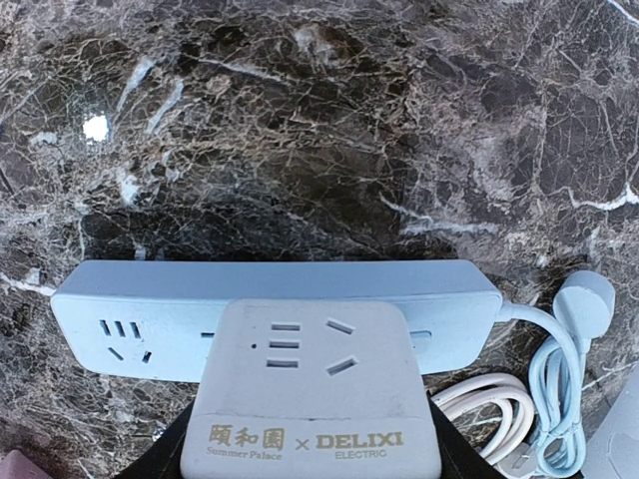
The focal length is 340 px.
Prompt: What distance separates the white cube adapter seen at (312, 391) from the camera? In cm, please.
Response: 7.3

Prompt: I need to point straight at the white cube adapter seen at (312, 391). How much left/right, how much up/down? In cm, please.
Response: 0.0 to the right / 2.4 up

